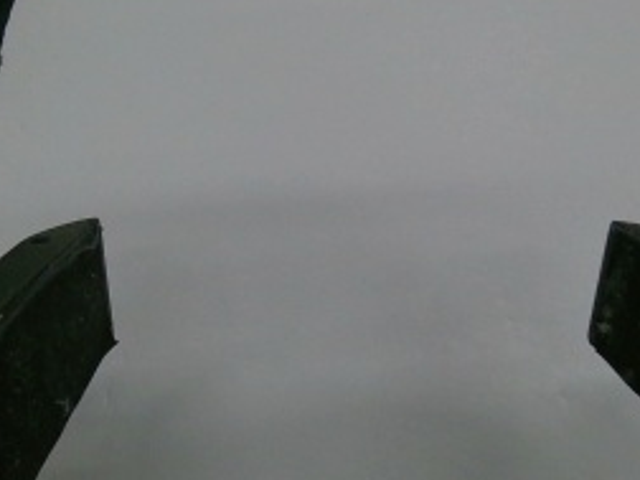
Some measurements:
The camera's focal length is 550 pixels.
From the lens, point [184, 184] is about 16.0 centimetres away.
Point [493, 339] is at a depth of 13.4 centimetres.
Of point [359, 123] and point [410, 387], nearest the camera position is point [410, 387].
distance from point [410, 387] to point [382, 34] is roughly 13.7 centimetres
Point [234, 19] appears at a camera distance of 21.0 centimetres.
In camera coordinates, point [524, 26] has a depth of 21.3 centimetres.
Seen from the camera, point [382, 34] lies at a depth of 20.7 centimetres.
